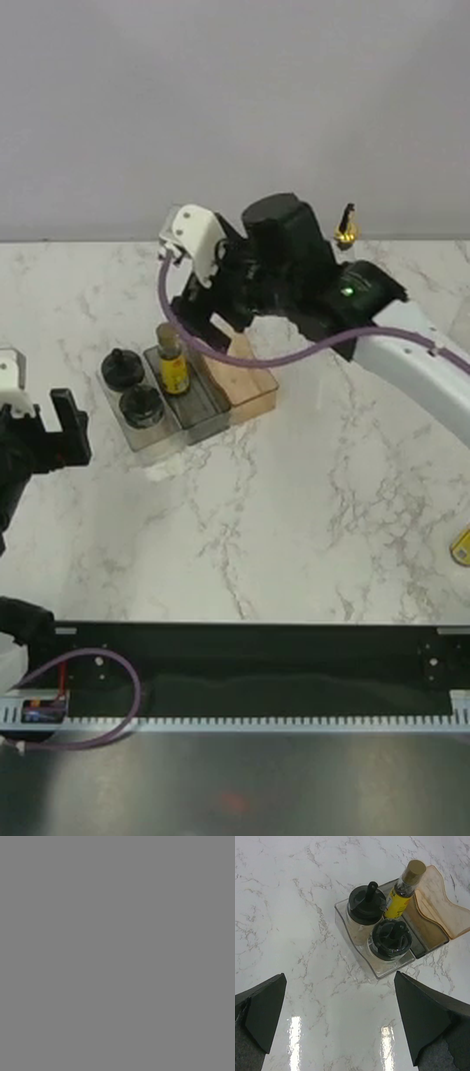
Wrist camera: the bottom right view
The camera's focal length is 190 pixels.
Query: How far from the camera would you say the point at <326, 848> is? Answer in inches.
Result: 18.9 inches.
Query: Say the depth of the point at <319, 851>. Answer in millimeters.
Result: 473 millimeters.
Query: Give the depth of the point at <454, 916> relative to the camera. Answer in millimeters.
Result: 422 millimeters.
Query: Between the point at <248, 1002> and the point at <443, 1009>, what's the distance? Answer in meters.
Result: 0.088 meters.
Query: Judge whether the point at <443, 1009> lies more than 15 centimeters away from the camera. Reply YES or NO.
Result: NO.
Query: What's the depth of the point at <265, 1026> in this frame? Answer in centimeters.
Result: 10.9 centimeters.
